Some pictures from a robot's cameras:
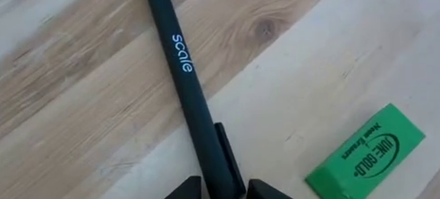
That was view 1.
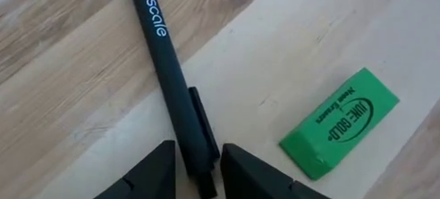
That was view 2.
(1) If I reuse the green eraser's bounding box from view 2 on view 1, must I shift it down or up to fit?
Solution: Down
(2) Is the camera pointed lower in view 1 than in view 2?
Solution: No
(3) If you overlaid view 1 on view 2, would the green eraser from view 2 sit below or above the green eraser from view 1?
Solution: Above
